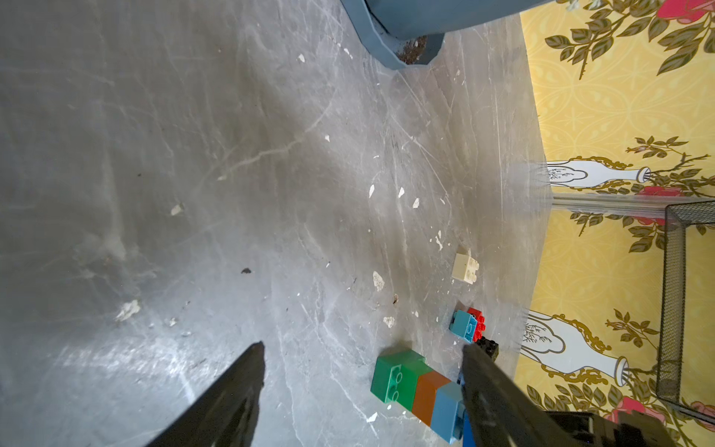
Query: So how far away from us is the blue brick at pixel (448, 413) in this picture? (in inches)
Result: About 8.4 inches.
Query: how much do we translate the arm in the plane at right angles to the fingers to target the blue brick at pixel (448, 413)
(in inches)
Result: 3.0 inches right, 5.8 inches down.
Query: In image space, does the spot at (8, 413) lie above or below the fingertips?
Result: Below.
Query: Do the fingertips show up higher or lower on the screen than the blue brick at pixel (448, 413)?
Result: Higher.
